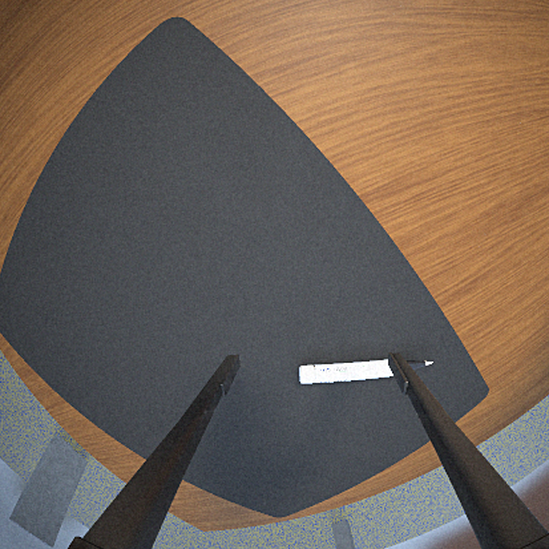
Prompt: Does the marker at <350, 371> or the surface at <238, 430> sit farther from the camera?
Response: The surface at <238, 430>.

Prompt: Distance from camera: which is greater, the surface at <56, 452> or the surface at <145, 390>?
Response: The surface at <56, 452>.

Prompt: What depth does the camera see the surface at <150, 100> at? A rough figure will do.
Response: Approximately 0.13 m.

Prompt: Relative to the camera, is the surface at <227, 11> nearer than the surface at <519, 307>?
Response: Yes.

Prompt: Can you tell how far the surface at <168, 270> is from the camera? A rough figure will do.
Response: Approximately 0.16 m.

